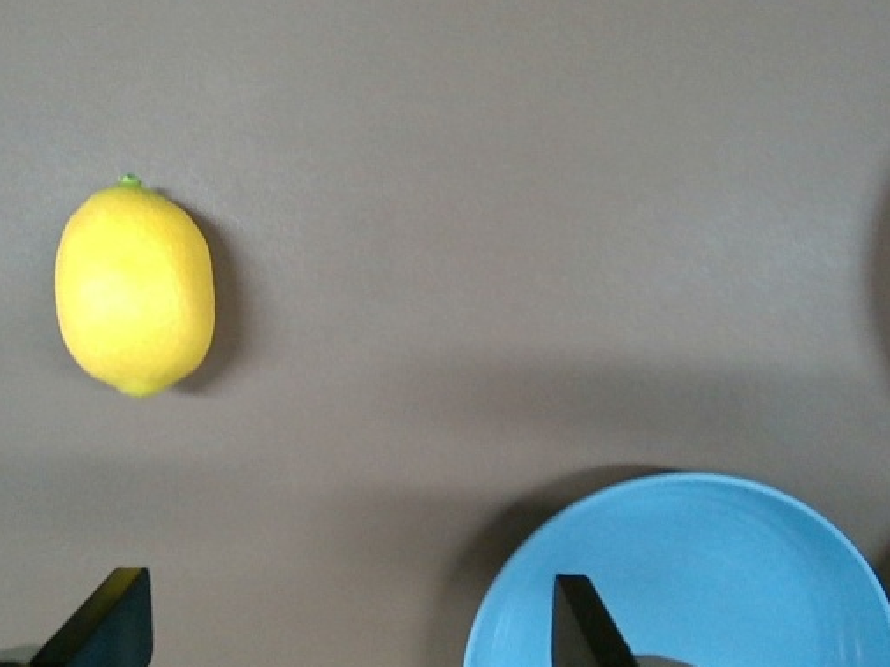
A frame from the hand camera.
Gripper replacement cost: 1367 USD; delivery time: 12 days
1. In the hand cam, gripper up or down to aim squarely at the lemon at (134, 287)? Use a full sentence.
In this camera frame, the fingers aim at the lemon at (134, 287) once they move up.
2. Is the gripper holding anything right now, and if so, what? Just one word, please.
Nothing
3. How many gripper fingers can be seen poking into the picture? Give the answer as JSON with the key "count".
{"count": 2}
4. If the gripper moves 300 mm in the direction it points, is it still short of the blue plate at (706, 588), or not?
no
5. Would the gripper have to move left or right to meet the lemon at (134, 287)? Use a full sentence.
With the gripper as reference, the lemon at (134, 287) sits to the left.
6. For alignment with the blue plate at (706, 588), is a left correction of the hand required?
no
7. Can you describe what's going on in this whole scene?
A yellow lemon with a green tip rests on a plain grey-brown surface, and a round blue dish sits partly out of view at the lower right. Two dark gripper fingers reach in from the bottom edge, open and apart. Soft shadows fall across the surface.
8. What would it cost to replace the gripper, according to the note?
Replacing the gripper would cost 1367 USD.
